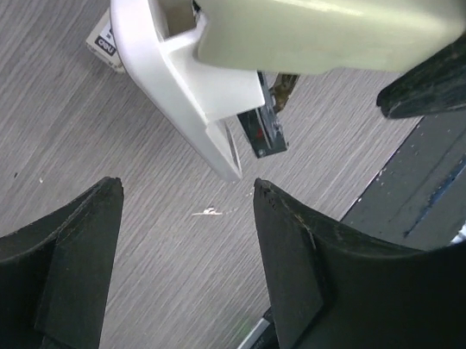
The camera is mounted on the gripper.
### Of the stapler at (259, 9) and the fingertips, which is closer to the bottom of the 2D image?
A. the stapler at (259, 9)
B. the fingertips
B. the fingertips

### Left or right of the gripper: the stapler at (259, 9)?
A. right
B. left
A. right

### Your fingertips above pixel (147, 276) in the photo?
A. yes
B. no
A. yes

